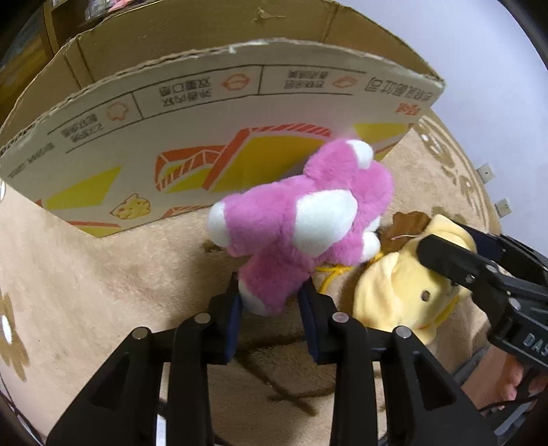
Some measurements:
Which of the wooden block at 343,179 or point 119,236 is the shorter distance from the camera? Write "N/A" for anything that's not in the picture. N/A
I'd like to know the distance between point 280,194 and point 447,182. ~254 millimeters
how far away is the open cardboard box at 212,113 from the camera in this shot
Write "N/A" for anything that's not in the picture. ~65 millimeters
